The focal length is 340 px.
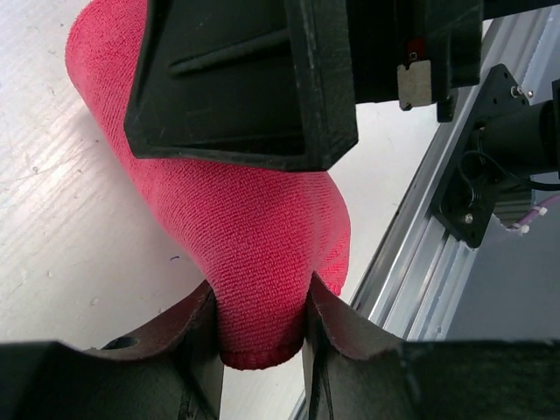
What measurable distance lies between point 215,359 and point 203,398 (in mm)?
18

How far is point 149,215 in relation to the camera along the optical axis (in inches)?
7.59

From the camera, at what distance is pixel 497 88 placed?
0.358 m

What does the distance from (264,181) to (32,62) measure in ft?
0.491

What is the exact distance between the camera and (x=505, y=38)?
388mm

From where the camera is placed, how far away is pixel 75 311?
173mm

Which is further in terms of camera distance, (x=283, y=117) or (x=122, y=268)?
(x=122, y=268)

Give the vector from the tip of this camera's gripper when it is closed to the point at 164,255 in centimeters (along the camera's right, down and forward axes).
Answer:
(-6.1, 0.0, 4.7)

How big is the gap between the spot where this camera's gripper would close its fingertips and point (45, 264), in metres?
0.113

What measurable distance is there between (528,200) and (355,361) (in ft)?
1.399

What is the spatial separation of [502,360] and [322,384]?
6.1 cm

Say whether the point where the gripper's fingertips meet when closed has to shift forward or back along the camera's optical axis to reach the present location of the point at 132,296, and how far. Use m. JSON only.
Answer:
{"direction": "forward", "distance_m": 0.038}

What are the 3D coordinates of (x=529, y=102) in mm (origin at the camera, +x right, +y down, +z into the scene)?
(291, -131, 401)

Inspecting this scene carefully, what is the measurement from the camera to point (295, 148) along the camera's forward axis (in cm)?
6.9

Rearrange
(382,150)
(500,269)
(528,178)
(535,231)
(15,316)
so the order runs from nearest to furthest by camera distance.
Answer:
(15,316)
(382,150)
(528,178)
(500,269)
(535,231)

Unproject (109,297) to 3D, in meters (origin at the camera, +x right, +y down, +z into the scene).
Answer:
(-0.094, 0.045, 0.181)

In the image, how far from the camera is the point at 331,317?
8.9 cm

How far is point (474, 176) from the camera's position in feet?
1.057

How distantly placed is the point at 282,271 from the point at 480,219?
289mm

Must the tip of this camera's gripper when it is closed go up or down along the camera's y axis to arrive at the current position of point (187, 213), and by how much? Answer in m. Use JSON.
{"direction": "up", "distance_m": 0.024}

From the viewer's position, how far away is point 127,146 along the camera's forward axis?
125mm

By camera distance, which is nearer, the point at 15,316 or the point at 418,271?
the point at 15,316

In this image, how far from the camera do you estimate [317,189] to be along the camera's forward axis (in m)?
0.120

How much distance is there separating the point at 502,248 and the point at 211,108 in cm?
37.3

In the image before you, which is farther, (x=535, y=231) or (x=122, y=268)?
(x=535, y=231)

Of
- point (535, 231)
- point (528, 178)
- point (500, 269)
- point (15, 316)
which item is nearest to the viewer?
point (15, 316)

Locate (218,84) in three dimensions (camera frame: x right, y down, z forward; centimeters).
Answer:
(-1.7, -3.2, 8.4)
